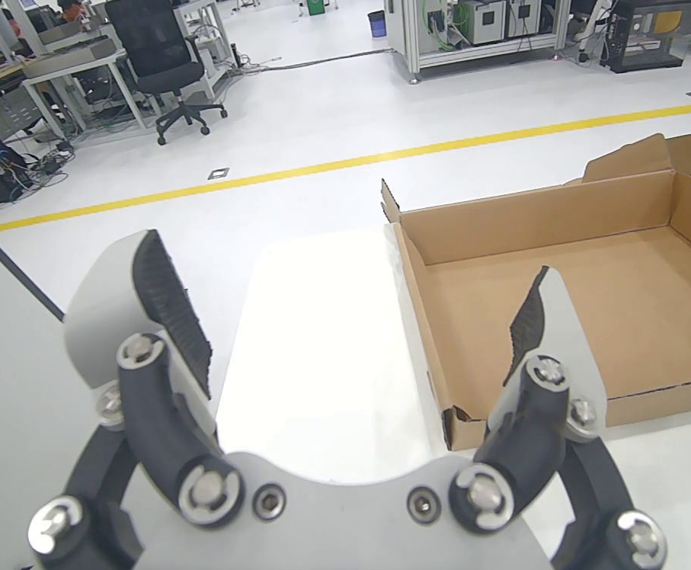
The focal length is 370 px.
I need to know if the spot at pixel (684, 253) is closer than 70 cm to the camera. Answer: Yes
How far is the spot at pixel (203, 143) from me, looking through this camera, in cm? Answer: 262.3 cm
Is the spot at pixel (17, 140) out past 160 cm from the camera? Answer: Yes
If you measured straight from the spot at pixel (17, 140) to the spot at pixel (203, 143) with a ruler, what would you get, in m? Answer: 2.322 m
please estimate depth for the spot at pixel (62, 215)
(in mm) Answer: 2206 mm
